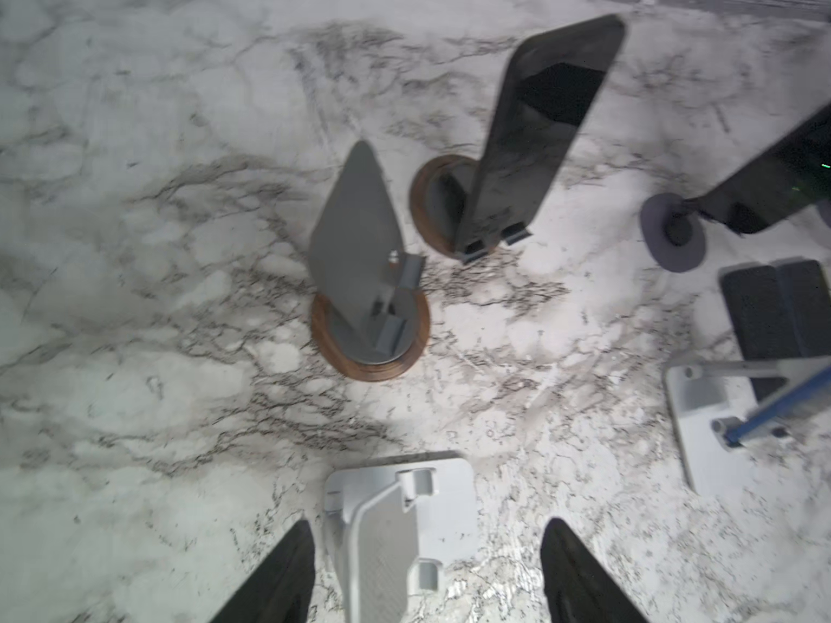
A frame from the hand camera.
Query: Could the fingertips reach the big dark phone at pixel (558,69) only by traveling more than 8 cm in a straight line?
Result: yes
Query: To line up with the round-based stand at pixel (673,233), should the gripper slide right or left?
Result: right
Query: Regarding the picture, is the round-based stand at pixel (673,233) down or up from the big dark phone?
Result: down
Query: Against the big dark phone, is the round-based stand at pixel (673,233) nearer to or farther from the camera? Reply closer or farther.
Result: farther
